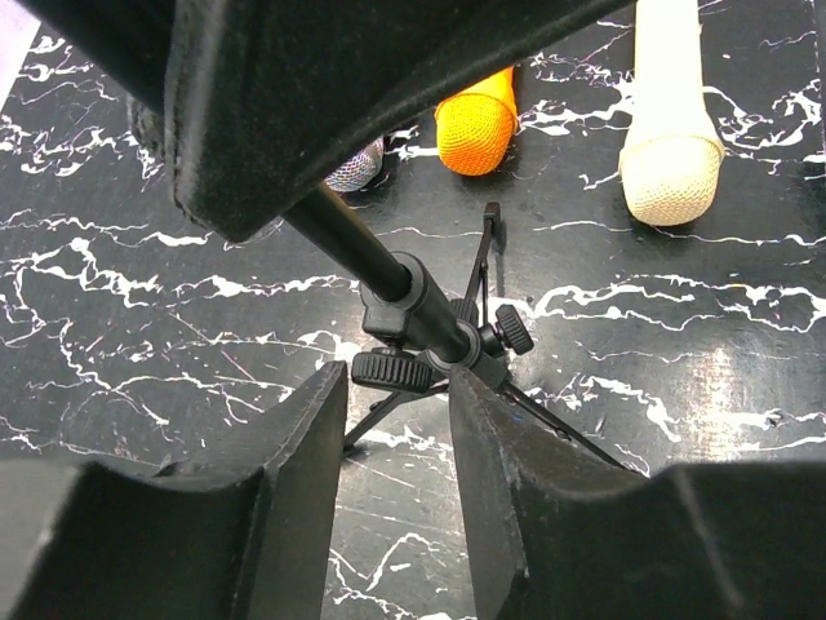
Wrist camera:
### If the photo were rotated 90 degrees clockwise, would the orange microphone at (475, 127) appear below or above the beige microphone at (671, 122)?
above

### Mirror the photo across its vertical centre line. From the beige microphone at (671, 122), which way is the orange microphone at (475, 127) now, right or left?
right

